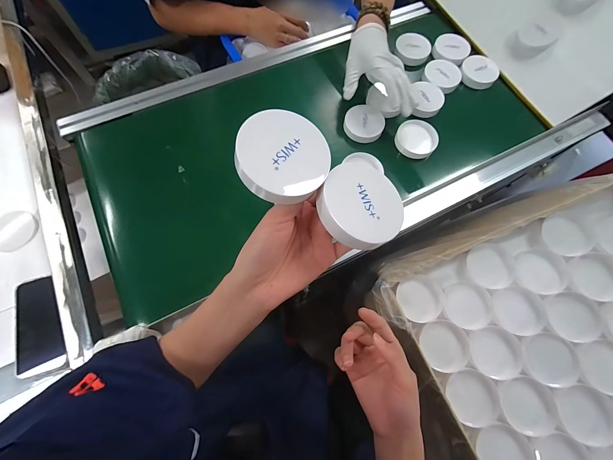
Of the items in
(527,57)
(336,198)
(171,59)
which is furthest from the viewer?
(171,59)

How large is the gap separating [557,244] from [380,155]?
0.340 meters

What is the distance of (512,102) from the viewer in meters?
0.558

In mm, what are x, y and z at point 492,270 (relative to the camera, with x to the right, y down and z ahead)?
(317, 69, 450)

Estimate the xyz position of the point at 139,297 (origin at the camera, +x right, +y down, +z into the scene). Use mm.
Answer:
(-270, 109, 429)

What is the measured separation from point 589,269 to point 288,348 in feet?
1.796

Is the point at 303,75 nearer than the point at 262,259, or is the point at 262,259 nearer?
the point at 262,259

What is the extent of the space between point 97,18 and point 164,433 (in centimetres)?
186.9

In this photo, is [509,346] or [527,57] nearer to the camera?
[509,346]

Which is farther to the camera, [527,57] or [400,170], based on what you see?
[527,57]

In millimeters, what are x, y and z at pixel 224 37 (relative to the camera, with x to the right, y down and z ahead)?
(-213, -502, 690)

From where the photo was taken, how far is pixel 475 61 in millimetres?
574

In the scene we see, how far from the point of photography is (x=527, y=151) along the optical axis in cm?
54.6

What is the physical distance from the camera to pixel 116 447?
0.598ft

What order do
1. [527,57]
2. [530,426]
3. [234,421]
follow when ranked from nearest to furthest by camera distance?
[234,421], [530,426], [527,57]

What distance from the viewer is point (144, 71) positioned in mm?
991

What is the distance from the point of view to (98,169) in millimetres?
484

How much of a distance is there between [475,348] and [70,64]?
138.6 centimetres

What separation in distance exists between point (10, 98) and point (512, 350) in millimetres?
1043

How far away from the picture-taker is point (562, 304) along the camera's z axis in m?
0.426

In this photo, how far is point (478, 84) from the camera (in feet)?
1.908

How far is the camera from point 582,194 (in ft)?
1.410

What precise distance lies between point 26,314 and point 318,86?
0.667 m
